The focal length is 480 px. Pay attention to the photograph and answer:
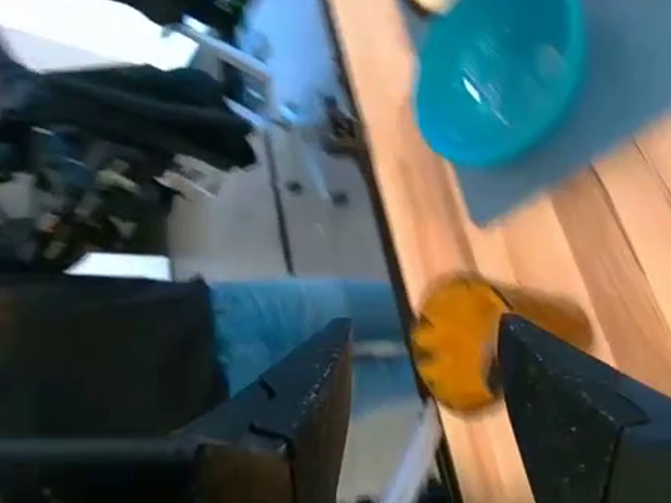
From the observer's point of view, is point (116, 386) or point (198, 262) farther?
point (198, 262)

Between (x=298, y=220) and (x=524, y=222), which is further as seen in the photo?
(x=298, y=220)

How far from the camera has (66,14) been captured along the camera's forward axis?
88.05 inches

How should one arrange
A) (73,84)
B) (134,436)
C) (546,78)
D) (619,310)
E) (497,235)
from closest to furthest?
(619,310) < (546,78) < (497,235) < (134,436) < (73,84)

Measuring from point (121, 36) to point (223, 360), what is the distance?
82.34 inches

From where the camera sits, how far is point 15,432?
670 mm

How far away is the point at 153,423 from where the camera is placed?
2.445ft

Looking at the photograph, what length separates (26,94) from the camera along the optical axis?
68.8 centimetres

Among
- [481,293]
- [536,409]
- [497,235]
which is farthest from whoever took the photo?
[497,235]

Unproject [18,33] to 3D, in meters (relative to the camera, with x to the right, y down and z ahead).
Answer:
(-1.371, -0.948, 2.226)

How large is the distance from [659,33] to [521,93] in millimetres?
108

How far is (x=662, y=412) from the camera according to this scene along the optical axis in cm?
6.0

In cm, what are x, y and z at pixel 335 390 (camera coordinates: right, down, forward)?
(0.0, 2.4, 8.2)

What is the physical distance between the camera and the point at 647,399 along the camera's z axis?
63 millimetres

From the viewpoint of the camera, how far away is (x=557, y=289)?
14.39 inches

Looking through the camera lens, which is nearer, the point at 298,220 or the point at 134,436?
the point at 134,436

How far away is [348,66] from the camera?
2.017 feet

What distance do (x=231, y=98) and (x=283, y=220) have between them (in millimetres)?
787

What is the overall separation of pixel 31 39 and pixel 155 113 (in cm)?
138.0

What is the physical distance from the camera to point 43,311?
75.8 centimetres

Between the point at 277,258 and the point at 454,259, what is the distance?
187.3 cm

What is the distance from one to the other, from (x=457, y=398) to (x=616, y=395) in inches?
9.75

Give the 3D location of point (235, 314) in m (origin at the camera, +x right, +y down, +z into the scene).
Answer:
(-0.179, 0.116, 0.899)
